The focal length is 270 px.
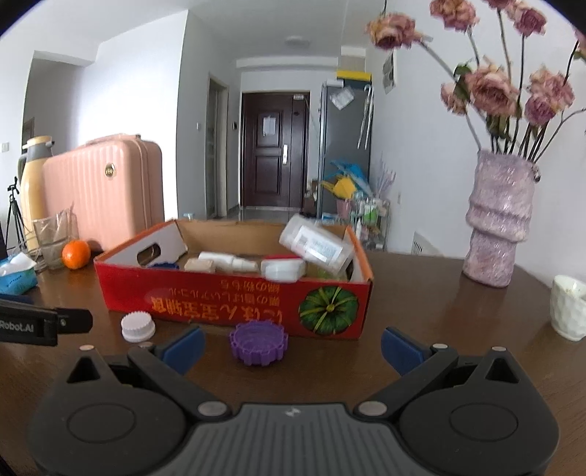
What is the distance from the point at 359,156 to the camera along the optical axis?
273.1 centimetres

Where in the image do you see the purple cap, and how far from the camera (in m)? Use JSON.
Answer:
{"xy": [258, 342], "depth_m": 0.240}

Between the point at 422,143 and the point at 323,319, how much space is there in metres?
1.385

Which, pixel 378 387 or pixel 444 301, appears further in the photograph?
pixel 444 301

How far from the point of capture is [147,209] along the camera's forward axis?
1.604ft

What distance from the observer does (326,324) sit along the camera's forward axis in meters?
0.271

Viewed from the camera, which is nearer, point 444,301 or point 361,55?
point 444,301

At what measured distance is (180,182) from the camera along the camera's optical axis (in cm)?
263.7

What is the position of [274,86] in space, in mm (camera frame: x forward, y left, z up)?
(3888, 337, 3003)

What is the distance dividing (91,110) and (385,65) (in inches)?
128.34

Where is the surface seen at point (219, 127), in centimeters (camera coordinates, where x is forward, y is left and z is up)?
(359.0, 110.4, 204.4)

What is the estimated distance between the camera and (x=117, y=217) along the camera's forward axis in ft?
1.434

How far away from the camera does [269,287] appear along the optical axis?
0.846ft

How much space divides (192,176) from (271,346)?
122.48 inches

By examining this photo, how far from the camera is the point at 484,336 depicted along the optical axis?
275mm

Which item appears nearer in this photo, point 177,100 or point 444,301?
point 444,301

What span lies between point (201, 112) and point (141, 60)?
3.484 feet

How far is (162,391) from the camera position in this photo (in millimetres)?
61
